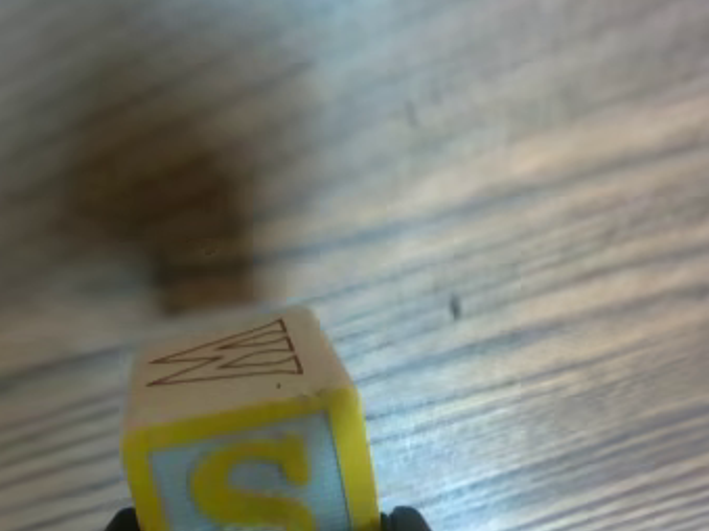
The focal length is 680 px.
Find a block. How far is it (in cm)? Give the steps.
Position in the image: (245, 444)
Endpoints: (131, 488), (364, 438)
Size in pixels = sqrt((364 - 131)^2 + (488 - 438)^2) = 238 px
Real size ≈ 2.9 cm
Distance from the camera = focal length * real size / size in pixels = 680 * 2.9 / 238 = 8.3 cm
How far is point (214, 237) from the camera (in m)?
0.13
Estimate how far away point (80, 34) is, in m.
0.12
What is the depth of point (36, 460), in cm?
14.5
